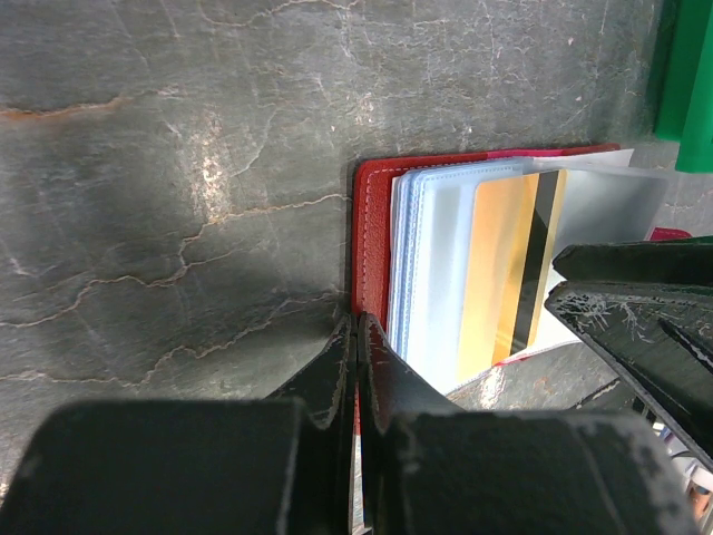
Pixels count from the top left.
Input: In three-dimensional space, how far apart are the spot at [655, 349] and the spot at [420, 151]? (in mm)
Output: Somewhere around 106 millimeters.
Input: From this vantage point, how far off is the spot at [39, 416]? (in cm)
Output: It's 10.3 centimeters away.
